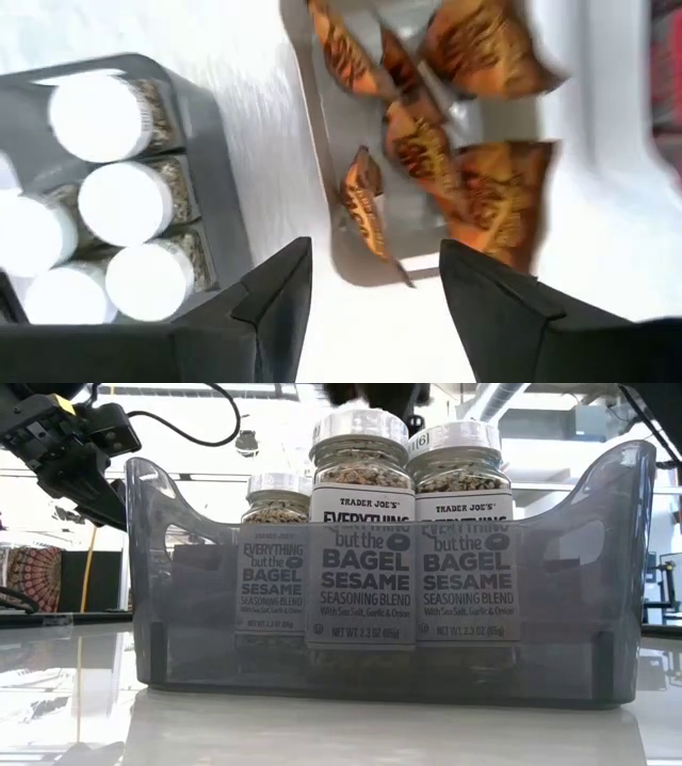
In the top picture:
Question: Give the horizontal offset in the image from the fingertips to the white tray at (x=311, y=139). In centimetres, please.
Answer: left by 3.9 cm

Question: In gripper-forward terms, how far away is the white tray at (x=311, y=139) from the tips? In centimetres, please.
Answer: 18.4 cm

